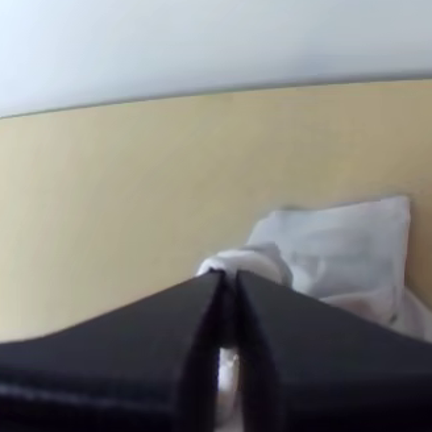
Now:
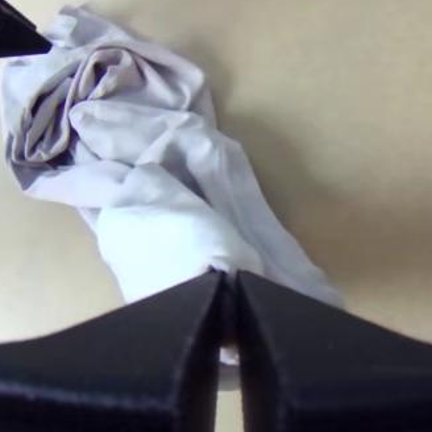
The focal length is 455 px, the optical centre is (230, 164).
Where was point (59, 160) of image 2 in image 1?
hidden
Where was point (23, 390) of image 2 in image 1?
on the gripper
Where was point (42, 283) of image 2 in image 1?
out of view
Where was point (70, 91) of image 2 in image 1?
hidden
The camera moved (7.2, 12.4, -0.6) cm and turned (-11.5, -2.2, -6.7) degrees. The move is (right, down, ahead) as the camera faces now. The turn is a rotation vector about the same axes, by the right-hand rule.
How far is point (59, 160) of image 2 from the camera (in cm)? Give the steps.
Same point in image 1: hidden, so can't triangulate
Depth ≈ 41.5 cm
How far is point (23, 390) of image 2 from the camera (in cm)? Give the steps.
Same point in image 1: it moves with the camera, so can't triangulate
Depth ≈ 3.7 cm
